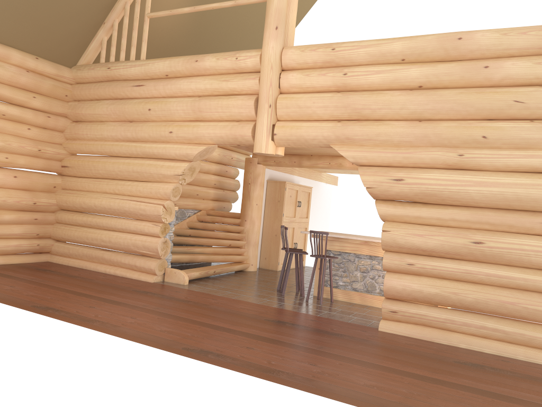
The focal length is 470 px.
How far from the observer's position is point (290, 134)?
26.0ft

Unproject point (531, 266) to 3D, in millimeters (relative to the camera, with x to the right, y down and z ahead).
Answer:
(3468, 843, 6257)

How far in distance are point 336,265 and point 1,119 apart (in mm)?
7287

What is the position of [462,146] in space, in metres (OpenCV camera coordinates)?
(2.75, -0.82, 6.74)

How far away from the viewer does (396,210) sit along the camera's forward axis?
7.12 meters

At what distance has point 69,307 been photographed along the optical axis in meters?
6.63

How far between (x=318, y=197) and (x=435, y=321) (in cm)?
974

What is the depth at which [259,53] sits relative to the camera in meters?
8.38

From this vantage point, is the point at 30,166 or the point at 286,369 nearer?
the point at 286,369

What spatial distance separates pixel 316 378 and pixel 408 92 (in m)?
4.49

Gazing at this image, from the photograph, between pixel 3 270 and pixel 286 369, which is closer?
pixel 286 369

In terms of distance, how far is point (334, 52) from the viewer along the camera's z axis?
768 centimetres

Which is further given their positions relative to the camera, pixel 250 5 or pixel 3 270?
pixel 250 5

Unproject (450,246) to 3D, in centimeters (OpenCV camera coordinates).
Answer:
(253, 60, 663)

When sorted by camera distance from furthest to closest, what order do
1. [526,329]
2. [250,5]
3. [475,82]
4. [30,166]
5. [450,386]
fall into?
[250,5]
[30,166]
[475,82]
[526,329]
[450,386]

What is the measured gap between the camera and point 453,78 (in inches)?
270

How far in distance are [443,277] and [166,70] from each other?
254 inches

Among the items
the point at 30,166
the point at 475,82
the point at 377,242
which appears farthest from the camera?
the point at 30,166

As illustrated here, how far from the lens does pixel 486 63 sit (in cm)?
664

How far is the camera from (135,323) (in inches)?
242

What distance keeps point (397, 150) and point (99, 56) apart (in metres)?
7.53

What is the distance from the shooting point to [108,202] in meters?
9.75

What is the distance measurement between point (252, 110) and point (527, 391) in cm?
584
